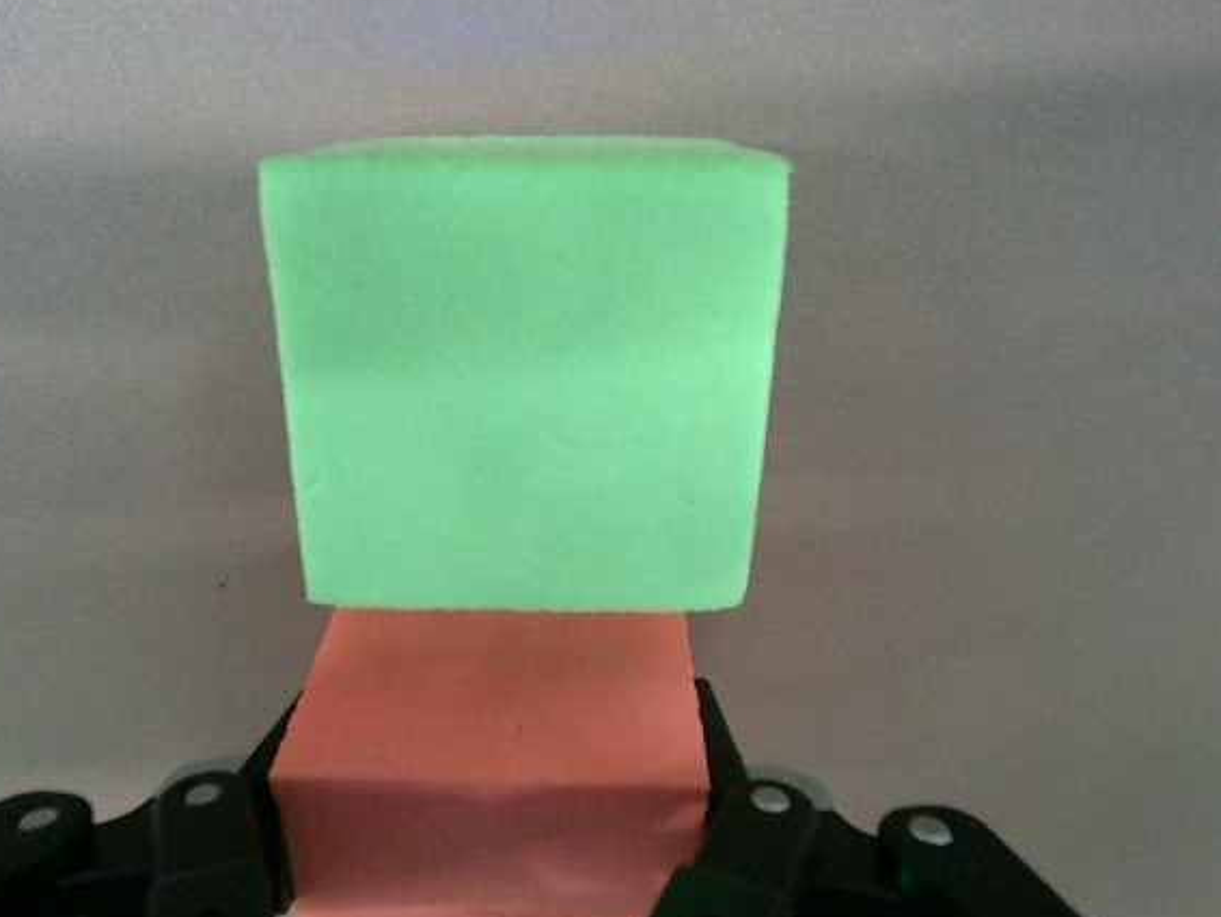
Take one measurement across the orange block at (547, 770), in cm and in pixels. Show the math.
True span ≈ 5.8 cm
Edge pixels: (275, 770), (704, 770)
Span in the image = 704 − 275 = 429 px
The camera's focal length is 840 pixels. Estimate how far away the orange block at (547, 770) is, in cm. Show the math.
Distance from the camera = focal length × true span / span in the image = 840 × 5.8 / 429 = 11.4 cm
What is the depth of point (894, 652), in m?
0.189
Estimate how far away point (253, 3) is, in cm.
13.7
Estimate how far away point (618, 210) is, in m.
0.090
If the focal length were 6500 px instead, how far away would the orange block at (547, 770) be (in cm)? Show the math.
Distance from the camera = focal length × true span / span in the image = 6500 × 5.8 / 429 = 87.9 cm
